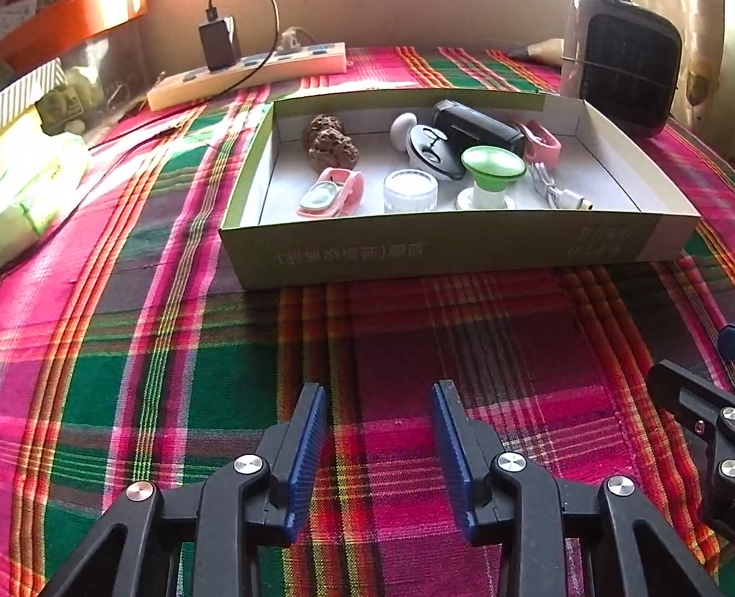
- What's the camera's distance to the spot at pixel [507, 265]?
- 159 mm
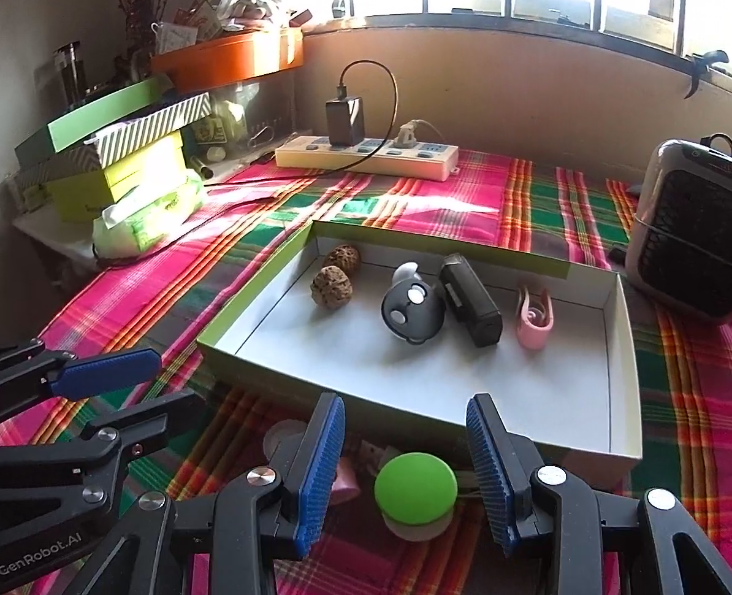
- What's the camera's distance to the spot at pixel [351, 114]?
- 458 mm
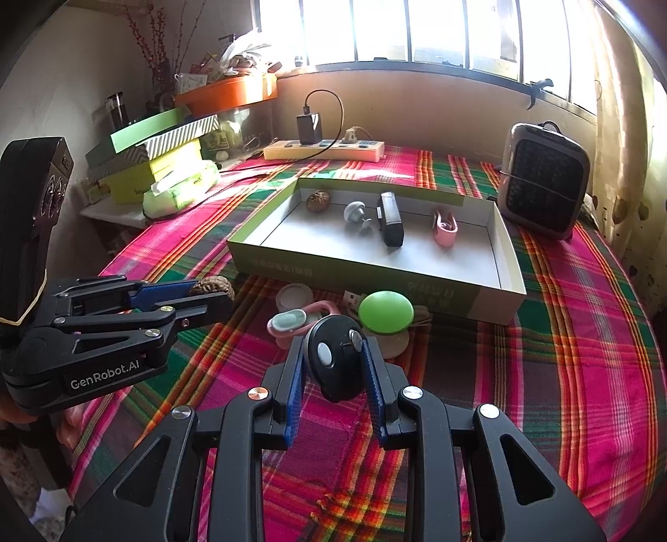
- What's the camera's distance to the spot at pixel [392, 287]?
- 177 mm
